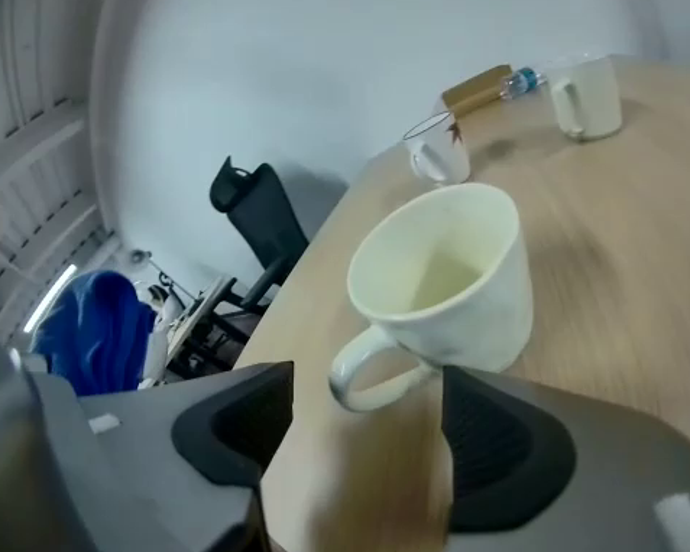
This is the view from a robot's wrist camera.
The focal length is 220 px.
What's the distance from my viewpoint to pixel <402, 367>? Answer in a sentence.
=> I'd say 15.3 cm.
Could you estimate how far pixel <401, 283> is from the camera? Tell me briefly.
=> 11.5 cm, roughly.
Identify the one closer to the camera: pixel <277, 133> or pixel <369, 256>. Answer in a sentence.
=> Pixel <369, 256> is in front.
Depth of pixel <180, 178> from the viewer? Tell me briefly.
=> Looks like 130.0 cm.
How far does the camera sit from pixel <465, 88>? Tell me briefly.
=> Maybe 45.6 cm.
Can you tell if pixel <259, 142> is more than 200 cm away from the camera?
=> no
